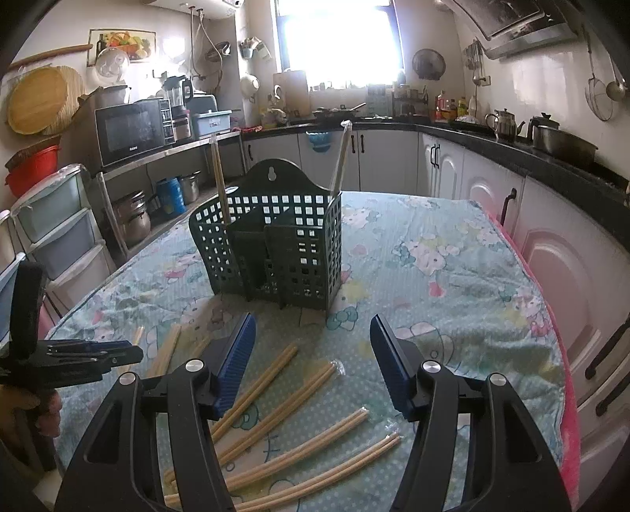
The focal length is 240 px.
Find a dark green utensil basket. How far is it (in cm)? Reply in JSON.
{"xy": [278, 251], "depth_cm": 24.8}
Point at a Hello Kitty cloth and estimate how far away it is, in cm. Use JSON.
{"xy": [429, 264], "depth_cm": 32.8}
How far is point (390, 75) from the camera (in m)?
1.571
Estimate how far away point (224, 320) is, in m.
0.274
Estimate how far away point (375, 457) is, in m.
0.129
